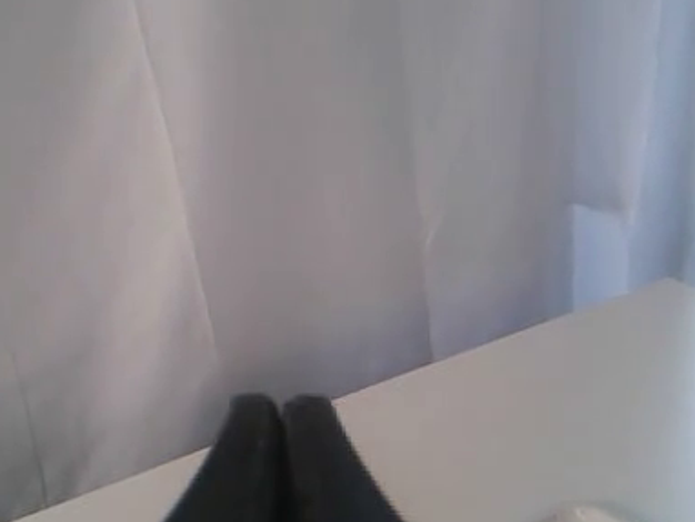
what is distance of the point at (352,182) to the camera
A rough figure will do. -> Looks like 722 mm.
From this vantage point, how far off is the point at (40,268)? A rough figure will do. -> The camera is 606 mm from the point at (40,268).
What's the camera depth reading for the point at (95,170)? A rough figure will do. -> The point at (95,170) sits about 601 mm away.
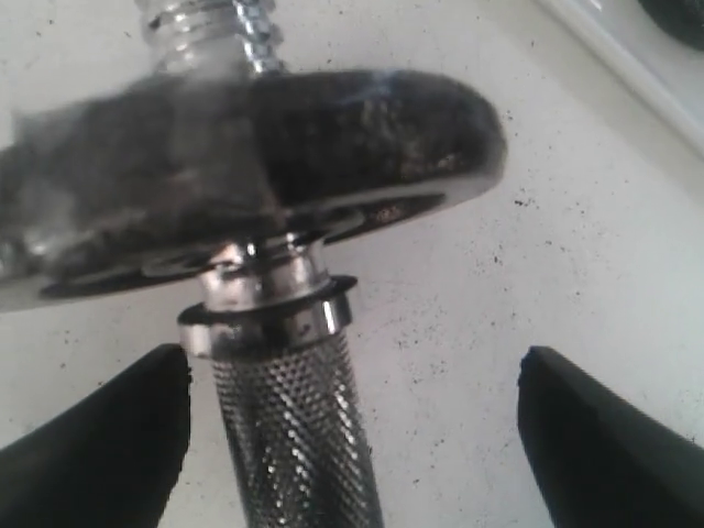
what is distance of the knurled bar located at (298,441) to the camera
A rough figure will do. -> Looks like 85 mm.
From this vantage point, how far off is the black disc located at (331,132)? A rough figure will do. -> The camera is 55 mm from the black disc located at (331,132).
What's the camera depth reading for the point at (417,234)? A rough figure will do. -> The point at (417,234) sits about 165 mm away.
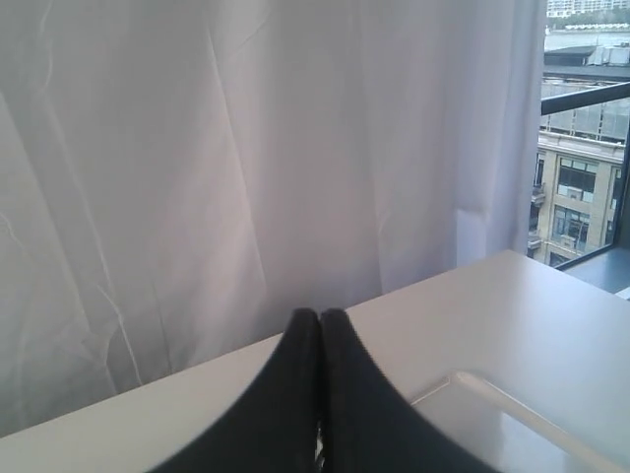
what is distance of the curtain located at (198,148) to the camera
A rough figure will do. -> Looks like 593 mm.
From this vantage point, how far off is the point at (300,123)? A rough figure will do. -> The camera is 647 mm from the point at (300,123).
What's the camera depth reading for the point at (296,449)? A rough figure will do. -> The point at (296,449) sits about 64 mm away.
